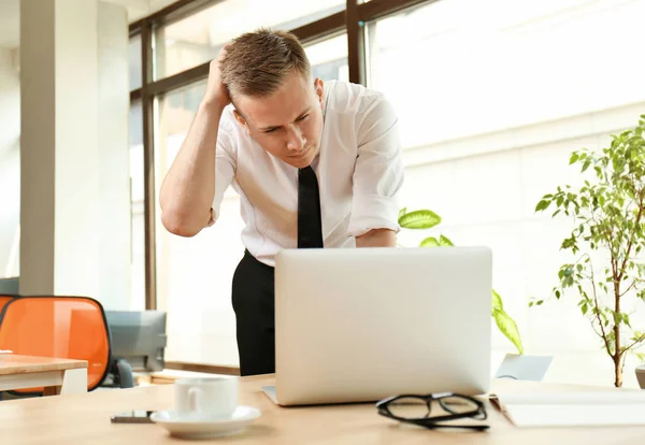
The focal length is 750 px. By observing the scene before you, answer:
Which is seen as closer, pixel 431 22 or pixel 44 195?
pixel 431 22

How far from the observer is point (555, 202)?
130 inches

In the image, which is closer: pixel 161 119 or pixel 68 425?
pixel 68 425

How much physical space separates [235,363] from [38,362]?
99.7 inches

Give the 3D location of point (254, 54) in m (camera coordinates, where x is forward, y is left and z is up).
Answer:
(1.43, 0.13, 0.32)

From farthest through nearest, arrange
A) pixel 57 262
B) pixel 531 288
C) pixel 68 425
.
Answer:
pixel 57 262 > pixel 531 288 > pixel 68 425

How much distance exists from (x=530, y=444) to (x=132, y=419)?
0.47 meters

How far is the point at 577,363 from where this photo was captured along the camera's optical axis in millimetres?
3244

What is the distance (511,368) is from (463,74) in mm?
1577

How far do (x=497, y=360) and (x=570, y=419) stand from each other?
8.85 feet

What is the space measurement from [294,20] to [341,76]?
0.63 metres

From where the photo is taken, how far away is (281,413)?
979 mm

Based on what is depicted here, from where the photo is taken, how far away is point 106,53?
5.35 m

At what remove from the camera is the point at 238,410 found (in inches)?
35.1

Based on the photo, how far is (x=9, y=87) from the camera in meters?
6.99

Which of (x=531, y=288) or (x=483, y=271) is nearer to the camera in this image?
(x=483, y=271)

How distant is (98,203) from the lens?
5.03 m

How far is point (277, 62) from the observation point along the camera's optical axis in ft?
4.71

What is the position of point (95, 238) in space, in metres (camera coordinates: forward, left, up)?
(4.98, 1.52, -0.10)

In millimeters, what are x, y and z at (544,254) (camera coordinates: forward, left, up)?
(3377, -1002, -143)

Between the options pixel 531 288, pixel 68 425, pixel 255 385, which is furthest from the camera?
pixel 531 288

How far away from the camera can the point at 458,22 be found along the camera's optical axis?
12.1ft

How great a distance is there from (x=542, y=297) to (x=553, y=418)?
259 centimetres
